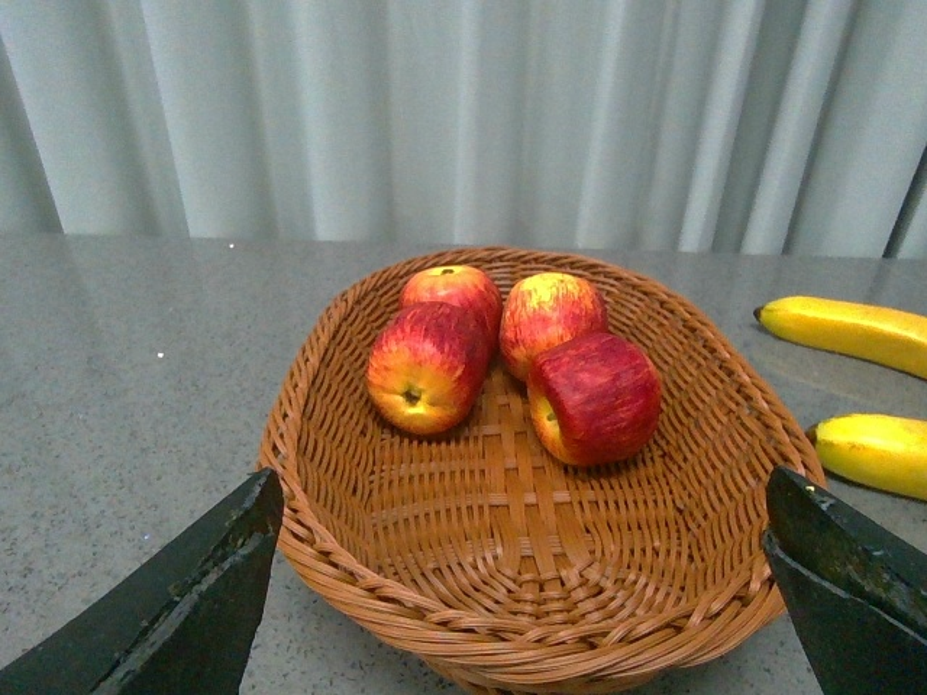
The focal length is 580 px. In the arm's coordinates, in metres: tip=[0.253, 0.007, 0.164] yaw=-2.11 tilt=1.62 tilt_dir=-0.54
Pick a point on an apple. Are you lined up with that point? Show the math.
Apple: pixel (594, 384)
Spot straight below the gripper: below the image
Offset right in the image ~ 0.058 m
Offset up in the image ~ 0.165 m
Image right, in the arm's axes = (cos(yaw), sin(yaw)) = (cos(-2.11), sin(-2.11)) = (-0.513, -0.858)
Image up, in the arm's axes = (-sin(yaw), cos(yaw)) = (0.858, -0.513)
Move = offset right * image right + offset up * image up = 0.058 * (-0.513, -0.858) + 0.165 * (0.858, -0.513) = (0.112, -0.134) m
Goal = tip + move = (0.253, 0.007) + (0.112, -0.134) = (0.365, -0.127) m
Distance to move = sqrt(0.112**2 + (-0.134)**2) = 0.175 m
Lined up (within 0.02 m)? 0.175 >= 0.02, so no
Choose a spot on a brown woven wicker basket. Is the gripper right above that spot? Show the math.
Brown woven wicker basket: pixel (529, 572)
Spot straight below the gripper: below the image
Offset right in the image ~ 0.024 m
Offset up in the image ~ 0.103 m
Image right, in the arm's axes = (cos(yaw), sin(yaw)) = (cos(-2.11), sin(-2.11)) = (-0.513, -0.858)
Image up, in the arm's axes = (-sin(yaw), cos(yaw)) = (0.858, -0.513)
Move = offset right * image right + offset up * image up = 0.024 * (-0.513, -0.858) + 0.103 * (0.858, -0.513) = (0.076, -0.073) m
Goal = tip + move = (0.253, 0.007) + (0.076, -0.073) = (0.329, -0.066) m
Distance to move = sqrt(0.076**2 + (-0.073)**2) = 0.105 m
Lined up (within 0.02 m)? 0.105 >= 0.02, so no
